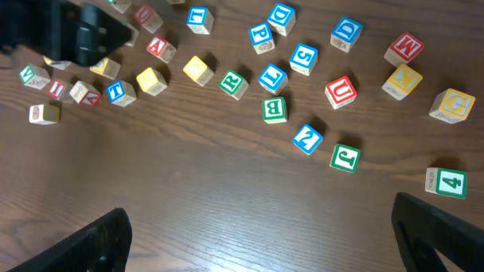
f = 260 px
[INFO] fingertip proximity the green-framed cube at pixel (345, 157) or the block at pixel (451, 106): green-framed cube
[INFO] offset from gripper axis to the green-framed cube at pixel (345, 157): 11.5 cm right, then 9.6 cm down
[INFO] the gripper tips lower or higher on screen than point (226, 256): higher
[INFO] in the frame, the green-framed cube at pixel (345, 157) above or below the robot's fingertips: above
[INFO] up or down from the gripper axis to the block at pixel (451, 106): down
